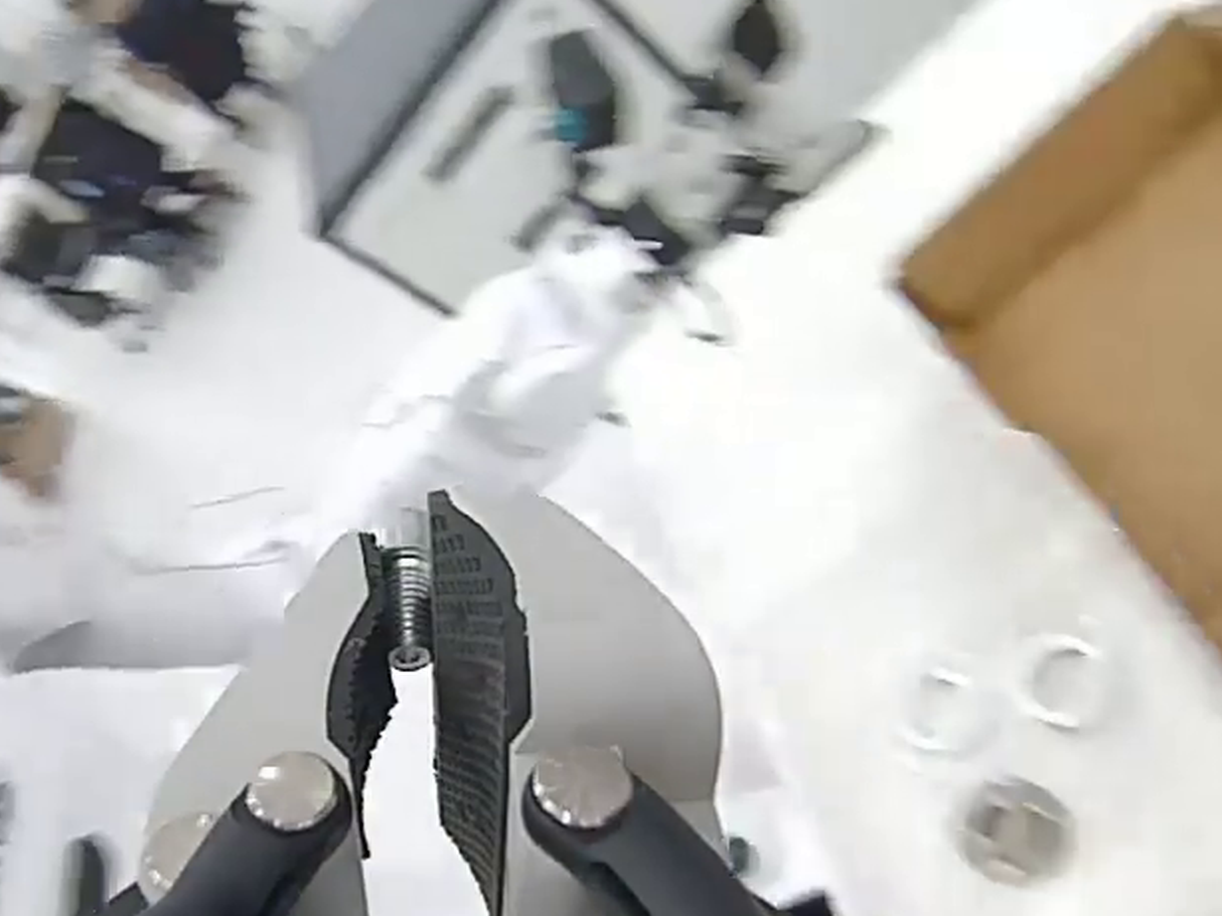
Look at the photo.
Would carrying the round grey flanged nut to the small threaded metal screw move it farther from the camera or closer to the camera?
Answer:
closer
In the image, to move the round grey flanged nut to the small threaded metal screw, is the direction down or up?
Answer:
up
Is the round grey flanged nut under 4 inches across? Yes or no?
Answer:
yes
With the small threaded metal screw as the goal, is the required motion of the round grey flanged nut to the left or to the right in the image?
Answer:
left
